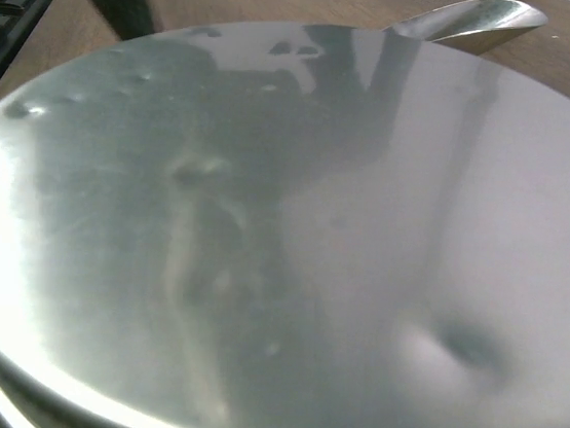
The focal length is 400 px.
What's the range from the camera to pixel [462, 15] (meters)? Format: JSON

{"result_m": 0.280}

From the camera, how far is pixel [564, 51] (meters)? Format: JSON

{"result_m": 0.400}

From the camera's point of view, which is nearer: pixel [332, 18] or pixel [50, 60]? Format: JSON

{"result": "pixel [50, 60]"}

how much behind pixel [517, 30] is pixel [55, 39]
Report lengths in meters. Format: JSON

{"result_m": 0.100}

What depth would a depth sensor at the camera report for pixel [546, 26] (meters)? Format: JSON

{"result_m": 0.472}

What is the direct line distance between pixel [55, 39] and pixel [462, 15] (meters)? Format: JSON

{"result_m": 0.344}

